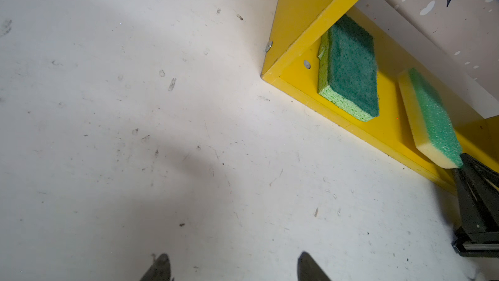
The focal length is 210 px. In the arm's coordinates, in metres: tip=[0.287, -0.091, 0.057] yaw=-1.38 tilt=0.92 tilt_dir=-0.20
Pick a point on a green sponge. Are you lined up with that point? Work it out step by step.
Green sponge: pixel (435, 138)
Spot straight below the gripper: (200, 251)
Gap right in the image: about 0.255 m
Gap up in the image: about 0.099 m
Image right, in the arm's axes = (cos(yaw), sin(yaw)) = (cos(-1.38), sin(-1.38)) = (0.190, -0.982)
Image up, in the arm's axes = (-sin(yaw), cos(yaw)) = (0.982, 0.190)
Move = gap right * image right + gap up * image up = 0.255 * (0.190, -0.982) + 0.099 * (0.982, 0.190) = (0.146, -0.232) m
Goal = tip + move = (0.287, -0.091) + (0.146, -0.232) = (0.433, -0.323) m
Length of the move = sqrt(0.146^2 + (-0.232)^2) = 0.274 m
Lined up (within 0.02 m)? 0.274 >= 0.02, so no
